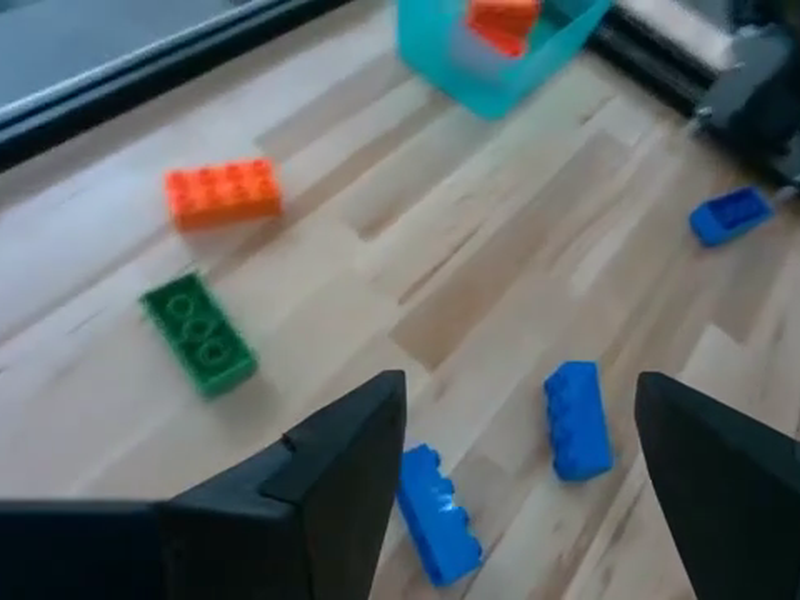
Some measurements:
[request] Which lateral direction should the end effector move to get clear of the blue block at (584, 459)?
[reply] left
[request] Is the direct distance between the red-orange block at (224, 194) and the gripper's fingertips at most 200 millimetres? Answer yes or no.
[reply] no
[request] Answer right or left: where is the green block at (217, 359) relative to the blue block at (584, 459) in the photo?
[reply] left
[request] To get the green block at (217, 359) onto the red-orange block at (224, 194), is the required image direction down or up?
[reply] up
